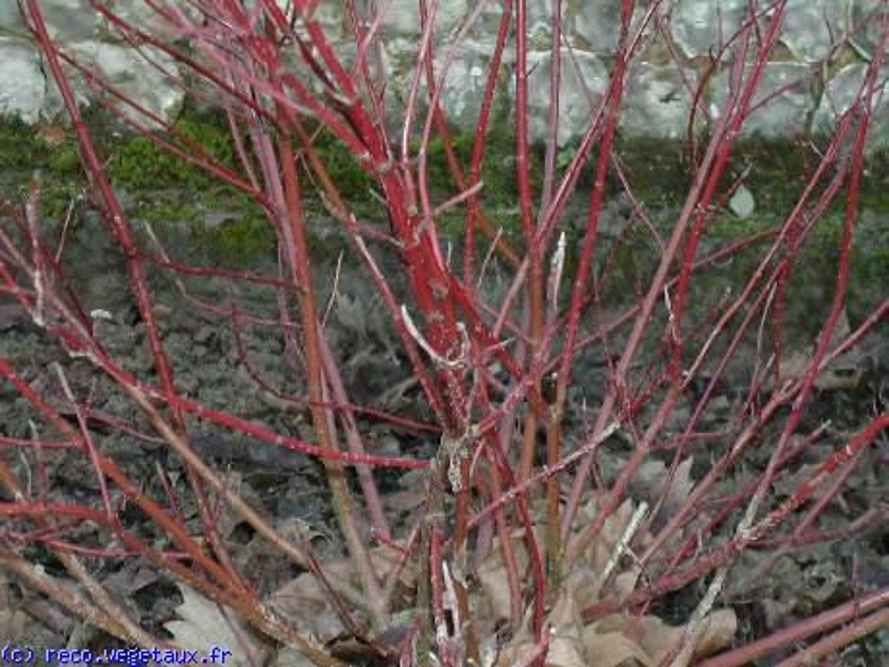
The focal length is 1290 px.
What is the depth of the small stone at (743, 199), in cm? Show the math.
Edges: (741, 185), (741, 218)
Real size ~ 8.3 cm
Size in the image = 218 - 185 = 33 px
Distance = focal length * real size / size in the image = 1290 * 8.3 / 33 = 324.5 cm
